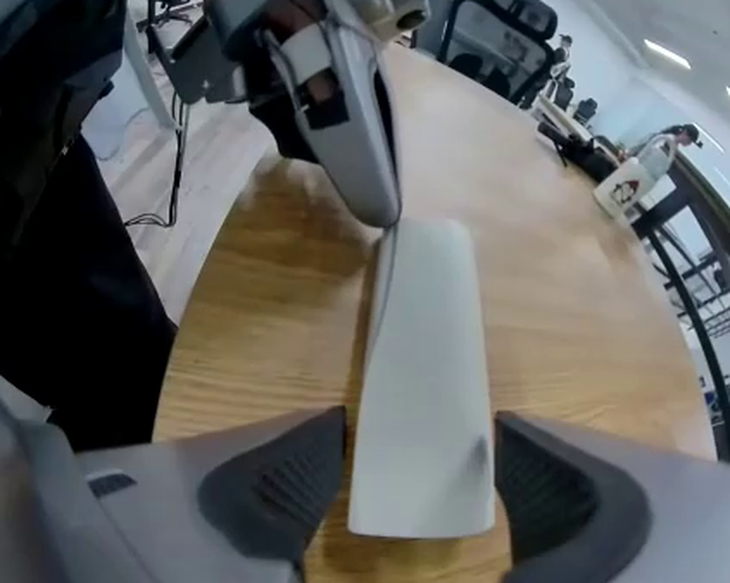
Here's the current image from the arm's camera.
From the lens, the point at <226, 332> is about 12.1 cm away.
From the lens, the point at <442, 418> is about 10.3 cm away.
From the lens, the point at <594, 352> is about 18.1 cm away.
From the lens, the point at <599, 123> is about 323.2 cm away.
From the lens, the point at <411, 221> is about 15.8 cm away.
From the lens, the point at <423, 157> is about 24.4 cm away.
